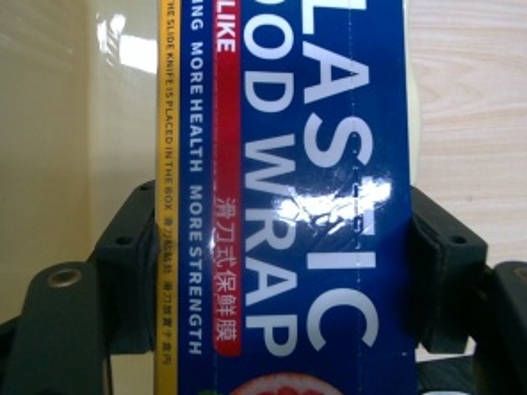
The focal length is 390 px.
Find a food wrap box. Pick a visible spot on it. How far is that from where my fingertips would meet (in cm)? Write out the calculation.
Where the fingertips would meet: pixel (268, 203), depth ≈ 11.2 cm
Food wrap box: pixel (283, 209), depth ≈ 8.0 cm
Forward = object depth - fingertip depth = 8.0 - 11.2 = -3.2 cm
Right of the fingertips ≈ 0.0 cm
Down from the fingertips ≈ -0.1 cm
Total distance = √(forward² + right² + down²) = √((-3.2)² + 0.0² + (-0.1)²) = 3.2 cm
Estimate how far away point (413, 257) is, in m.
0.080
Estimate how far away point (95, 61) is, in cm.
26.7
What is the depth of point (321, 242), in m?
0.080
